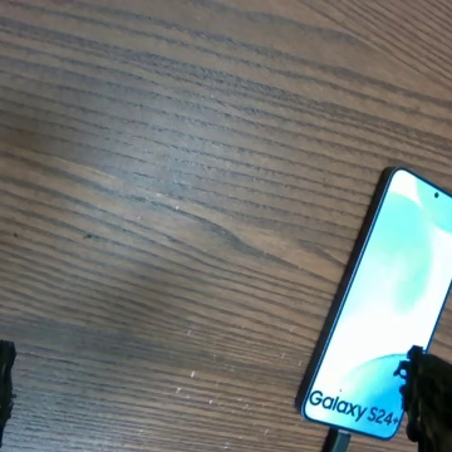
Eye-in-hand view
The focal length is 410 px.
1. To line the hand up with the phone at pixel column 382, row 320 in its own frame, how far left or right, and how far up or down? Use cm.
10.1 cm right, 8.5 cm down
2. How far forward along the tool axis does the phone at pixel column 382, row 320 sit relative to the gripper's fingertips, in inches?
4.9 in
